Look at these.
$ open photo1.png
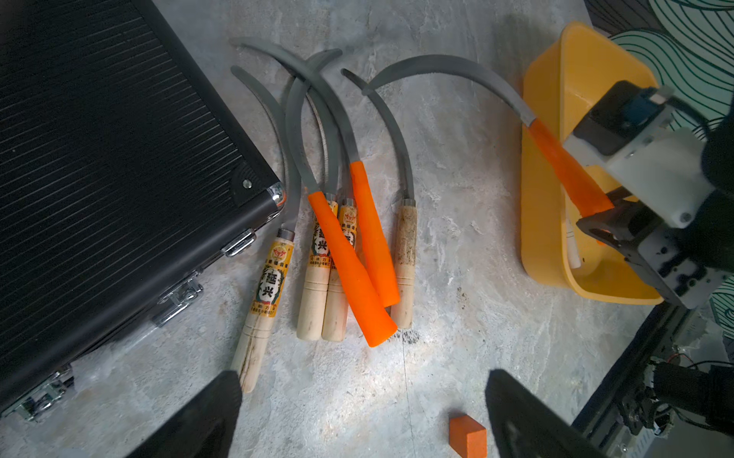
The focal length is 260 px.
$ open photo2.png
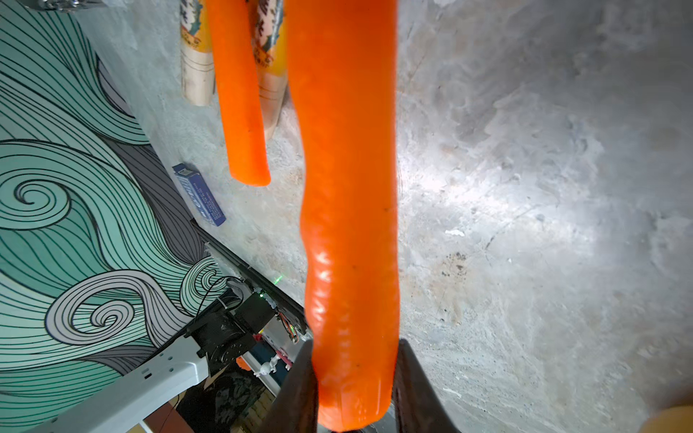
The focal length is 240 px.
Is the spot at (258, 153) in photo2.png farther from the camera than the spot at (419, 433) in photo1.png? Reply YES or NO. NO
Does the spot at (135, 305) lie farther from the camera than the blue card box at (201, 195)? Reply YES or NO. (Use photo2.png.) YES
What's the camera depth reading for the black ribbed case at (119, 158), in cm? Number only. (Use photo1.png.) 16.8
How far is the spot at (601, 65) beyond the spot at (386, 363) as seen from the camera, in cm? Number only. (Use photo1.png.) 11.4
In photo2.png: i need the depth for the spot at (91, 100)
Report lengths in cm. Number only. 43.9
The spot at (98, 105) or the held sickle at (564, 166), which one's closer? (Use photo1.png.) spot at (98, 105)
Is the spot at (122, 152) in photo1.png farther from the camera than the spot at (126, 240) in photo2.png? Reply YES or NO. NO
